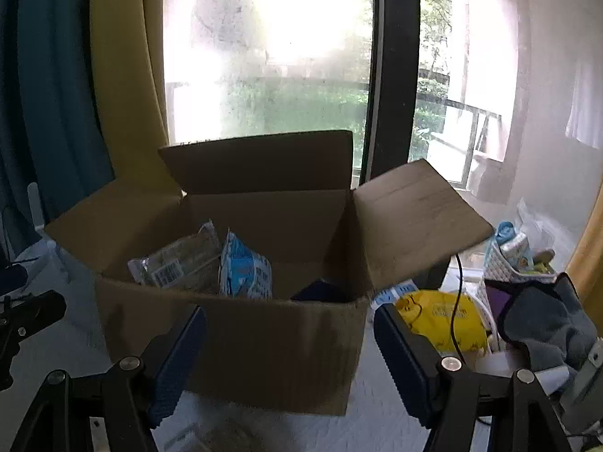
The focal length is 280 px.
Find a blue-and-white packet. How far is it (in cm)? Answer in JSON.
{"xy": [246, 274], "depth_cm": 32.6}
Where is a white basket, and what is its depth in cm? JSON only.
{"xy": [499, 267], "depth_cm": 31.8}
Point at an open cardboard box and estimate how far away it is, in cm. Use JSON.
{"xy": [230, 335], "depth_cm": 21.2}
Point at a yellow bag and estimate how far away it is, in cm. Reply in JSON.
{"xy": [444, 317], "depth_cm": 29.3}
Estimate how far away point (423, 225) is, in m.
0.24
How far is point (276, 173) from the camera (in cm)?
37.8
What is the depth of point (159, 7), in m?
0.27
